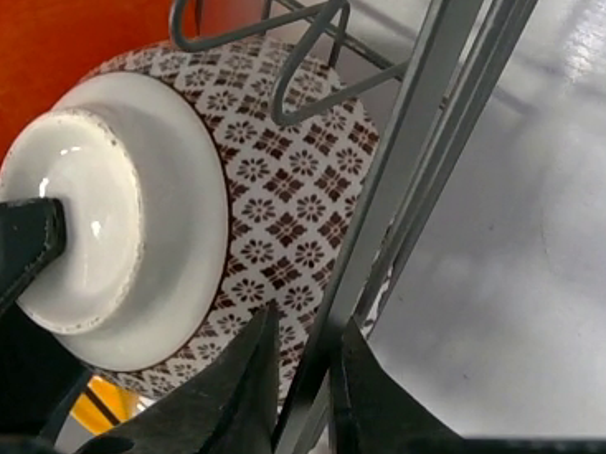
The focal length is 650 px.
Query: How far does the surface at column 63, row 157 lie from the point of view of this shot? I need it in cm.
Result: 15.8 centimetres from the camera.
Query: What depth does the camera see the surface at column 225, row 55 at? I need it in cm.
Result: Approximately 16.8 centimetres.
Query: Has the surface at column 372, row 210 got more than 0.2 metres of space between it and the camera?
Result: No
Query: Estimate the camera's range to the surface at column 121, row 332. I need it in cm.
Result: Looks like 16.1 centimetres.
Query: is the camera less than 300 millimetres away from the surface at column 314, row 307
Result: Yes
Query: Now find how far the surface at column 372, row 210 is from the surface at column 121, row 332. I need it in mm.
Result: About 79 millimetres apart.
